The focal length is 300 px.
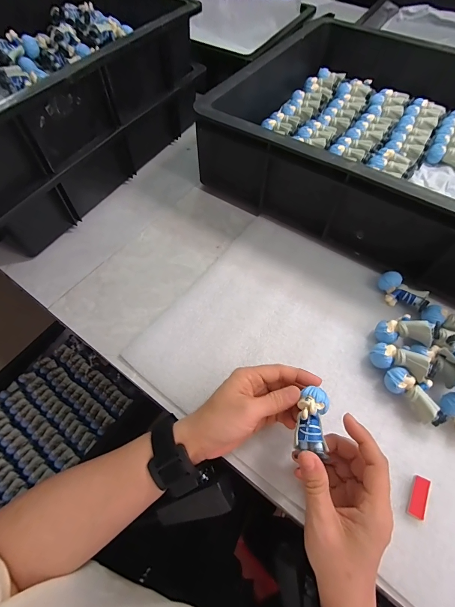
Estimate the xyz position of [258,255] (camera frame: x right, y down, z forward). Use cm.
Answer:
(4.5, -6.9, 42.6)

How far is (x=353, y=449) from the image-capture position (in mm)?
257

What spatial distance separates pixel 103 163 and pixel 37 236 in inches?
5.50

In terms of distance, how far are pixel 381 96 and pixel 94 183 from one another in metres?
0.526

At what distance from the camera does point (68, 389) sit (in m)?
0.894

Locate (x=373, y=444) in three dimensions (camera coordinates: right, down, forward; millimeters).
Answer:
(118, 113, 239)

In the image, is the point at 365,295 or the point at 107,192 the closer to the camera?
the point at 365,295

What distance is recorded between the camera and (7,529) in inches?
9.84

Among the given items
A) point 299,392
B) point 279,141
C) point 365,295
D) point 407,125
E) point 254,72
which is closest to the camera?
point 299,392

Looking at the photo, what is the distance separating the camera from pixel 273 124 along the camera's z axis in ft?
1.618

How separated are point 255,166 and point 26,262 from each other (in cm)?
34.5

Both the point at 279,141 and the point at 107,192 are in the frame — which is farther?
the point at 107,192

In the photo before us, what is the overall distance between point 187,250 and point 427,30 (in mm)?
948

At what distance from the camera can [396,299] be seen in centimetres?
37.7

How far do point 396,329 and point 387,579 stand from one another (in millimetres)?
229

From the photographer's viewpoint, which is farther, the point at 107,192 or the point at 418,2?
the point at 418,2

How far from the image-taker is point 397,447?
0.988 feet

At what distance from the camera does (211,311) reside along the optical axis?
1.237 ft

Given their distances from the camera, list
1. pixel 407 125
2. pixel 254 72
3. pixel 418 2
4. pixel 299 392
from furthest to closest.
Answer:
pixel 418 2, pixel 407 125, pixel 254 72, pixel 299 392

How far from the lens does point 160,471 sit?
0.259 m

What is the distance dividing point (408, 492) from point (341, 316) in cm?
18.9

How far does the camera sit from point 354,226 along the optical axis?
39.8 centimetres

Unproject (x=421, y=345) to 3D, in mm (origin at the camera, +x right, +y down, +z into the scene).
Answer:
(215, 47, 330)
